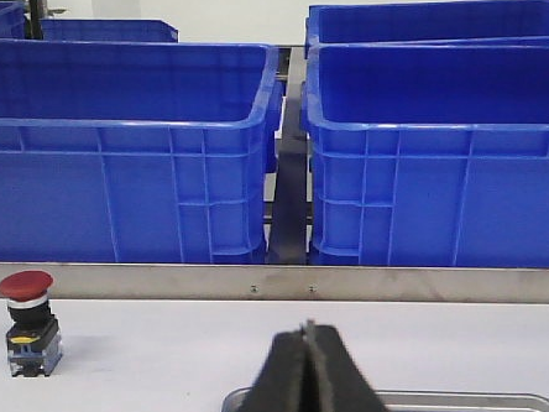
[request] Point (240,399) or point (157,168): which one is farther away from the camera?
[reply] point (157,168)
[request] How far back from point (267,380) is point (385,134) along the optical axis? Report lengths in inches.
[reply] 16.9
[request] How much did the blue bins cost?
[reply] I can't tell what the blue bins cost from a photo.
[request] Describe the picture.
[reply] Blue plastic bins stand behind a pale metal rail, with a red-topped black device on a white surface at the left and a dark, blurry gripper at the bottom.
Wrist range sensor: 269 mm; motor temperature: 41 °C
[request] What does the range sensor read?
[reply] The wrist range sensor reads 269 mm.
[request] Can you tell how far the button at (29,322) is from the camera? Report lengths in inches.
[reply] 18.6
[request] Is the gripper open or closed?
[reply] The gripper looks closed.
